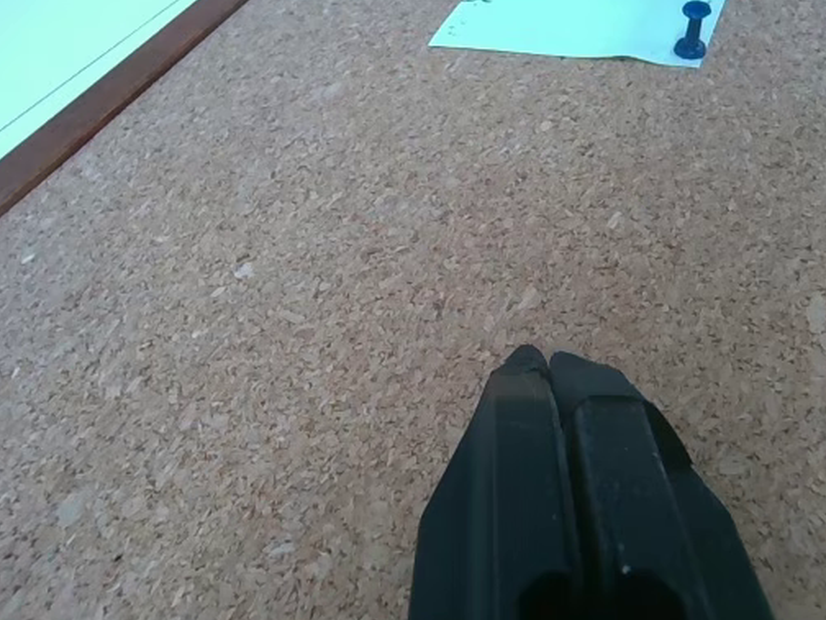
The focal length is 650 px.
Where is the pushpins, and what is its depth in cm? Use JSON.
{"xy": [694, 33], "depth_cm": 15.9}
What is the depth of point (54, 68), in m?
0.235
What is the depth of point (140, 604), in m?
0.095
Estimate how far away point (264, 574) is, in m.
0.095
